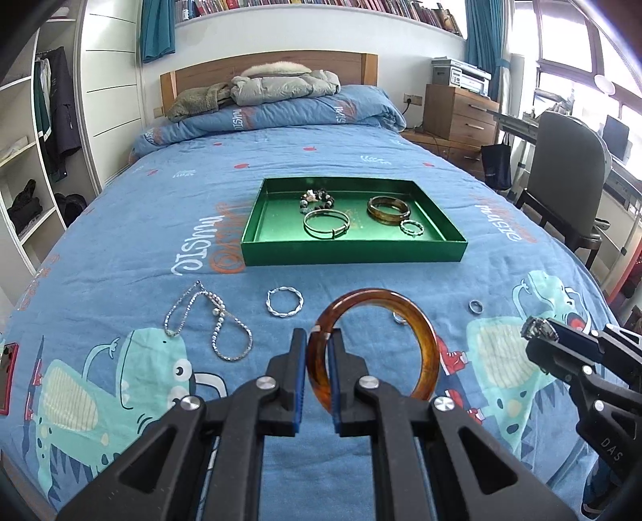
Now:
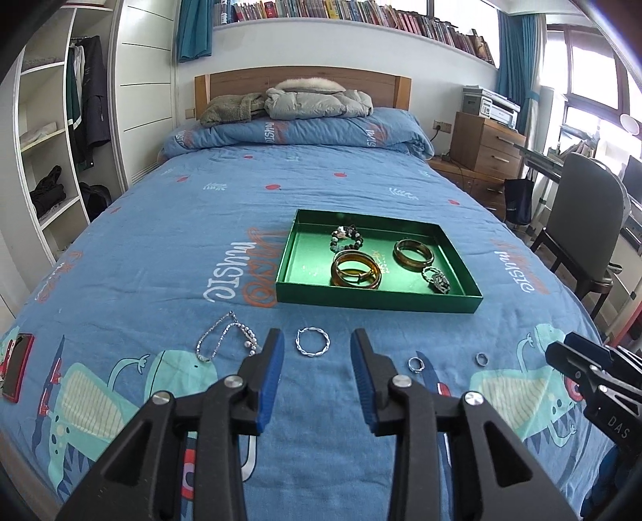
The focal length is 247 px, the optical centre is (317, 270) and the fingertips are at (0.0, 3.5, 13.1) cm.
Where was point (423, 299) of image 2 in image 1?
[403, 248]
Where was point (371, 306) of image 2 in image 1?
[346, 261]
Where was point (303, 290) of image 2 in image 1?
[271, 249]
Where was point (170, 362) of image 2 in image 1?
[139, 342]
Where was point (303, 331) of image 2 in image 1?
[274, 292]
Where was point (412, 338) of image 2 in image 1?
[394, 288]
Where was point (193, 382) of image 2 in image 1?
[162, 358]
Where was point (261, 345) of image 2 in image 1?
[230, 311]
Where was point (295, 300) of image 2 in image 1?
[264, 262]
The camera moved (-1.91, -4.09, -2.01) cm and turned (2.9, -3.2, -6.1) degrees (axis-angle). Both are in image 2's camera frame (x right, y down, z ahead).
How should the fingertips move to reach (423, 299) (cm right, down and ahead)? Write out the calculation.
Match in image 1: (403, 248)
Lens distortion: too large to triangulate
Estimated depth ≈ 30.9 cm
Right of the camera ≈ 14.2 cm
Down from the camera ≈ 4.0 cm
Offset = (right, down, depth) - fingertips = (14.2, 4.0, 30.9) - (0.0, 3.5, 13.1) = (14.2, 0.5, 17.8) cm
Between the fingers? no
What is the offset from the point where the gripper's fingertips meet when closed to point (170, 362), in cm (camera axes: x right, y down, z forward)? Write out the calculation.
Match in image 1: (139, 342)
Lens distortion: too large to triangulate
Estimated depth ≈ 24.4 cm
Right of the camera ≈ -17.7 cm
Down from the camera ≈ 11.2 cm
Offset = (right, down, depth) - fingertips = (-17.7, 11.2, 24.4) - (0.0, 3.5, 13.1) = (-17.7, 7.7, 11.3) cm
Between the fingers? no
